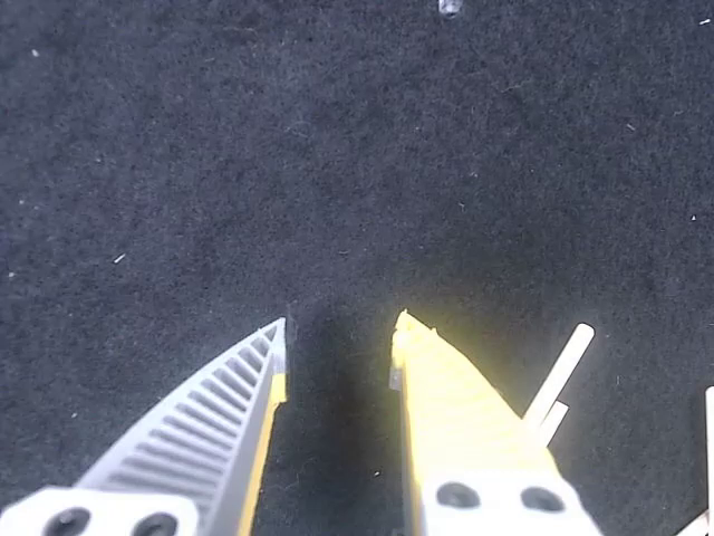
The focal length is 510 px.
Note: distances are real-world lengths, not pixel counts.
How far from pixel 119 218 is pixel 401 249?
78mm

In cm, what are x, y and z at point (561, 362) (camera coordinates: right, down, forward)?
(7.0, 3.3, 16.5)

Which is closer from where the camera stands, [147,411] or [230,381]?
[230,381]

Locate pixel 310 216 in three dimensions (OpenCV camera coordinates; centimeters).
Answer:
(-1.0, -1.3, 14.4)

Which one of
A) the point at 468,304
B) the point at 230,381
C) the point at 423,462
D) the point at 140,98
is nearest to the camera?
the point at 423,462

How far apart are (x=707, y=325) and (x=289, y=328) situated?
0.145m

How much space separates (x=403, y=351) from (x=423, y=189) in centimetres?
5.4

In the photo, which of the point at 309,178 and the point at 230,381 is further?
the point at 309,178

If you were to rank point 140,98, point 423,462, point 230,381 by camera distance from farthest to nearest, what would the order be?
point 140,98, point 230,381, point 423,462

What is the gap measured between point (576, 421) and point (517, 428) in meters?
0.092

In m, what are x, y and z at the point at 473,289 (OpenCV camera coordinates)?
(0.040, 0.009, 0.156)

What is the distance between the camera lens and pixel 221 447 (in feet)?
0.281

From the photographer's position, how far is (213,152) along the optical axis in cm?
13.6

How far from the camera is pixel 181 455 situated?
0.274 ft

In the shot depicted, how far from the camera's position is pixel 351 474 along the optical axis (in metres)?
0.151

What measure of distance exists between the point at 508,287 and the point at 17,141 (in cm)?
14.1

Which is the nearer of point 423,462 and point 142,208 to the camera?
point 423,462

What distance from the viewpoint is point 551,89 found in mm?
158

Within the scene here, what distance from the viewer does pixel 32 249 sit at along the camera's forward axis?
5.07 inches

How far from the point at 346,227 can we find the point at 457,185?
0.120ft

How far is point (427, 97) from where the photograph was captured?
14.9 cm

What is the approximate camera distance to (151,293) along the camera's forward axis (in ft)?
0.445

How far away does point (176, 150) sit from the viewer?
0.134m
